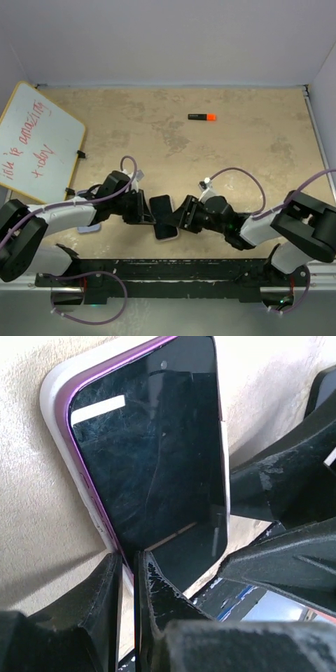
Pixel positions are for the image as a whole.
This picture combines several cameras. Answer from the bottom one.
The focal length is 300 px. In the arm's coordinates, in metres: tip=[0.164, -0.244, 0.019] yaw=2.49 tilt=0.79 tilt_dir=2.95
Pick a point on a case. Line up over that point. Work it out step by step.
Case: pixel (57, 406)
Spot straight below the gripper: (110, 543)
Error right in the image ≈ -0.026 m
Error up in the image ≈ 0.074 m
Image right, in the arm's axes = (cos(yaw), sin(yaw)) = (cos(2.49), sin(2.49)) = (-0.795, 0.606)
Image up, in the arm's axes = (-sin(yaw), cos(yaw)) = (-0.606, -0.795)
Move = error right × image right + error up × image up = -0.026 × (-0.795, 0.606) + 0.074 × (-0.606, -0.795) = (-0.024, -0.075) m
New position = tip + move = (0.164, -0.244) + (-0.024, -0.075) = (0.140, -0.319) m
Distance to move = √((-0.024)² + (-0.075)²) = 0.079 m
Lined up to begin with (within 0.02 m)? 0.079 ≥ 0.02, so no
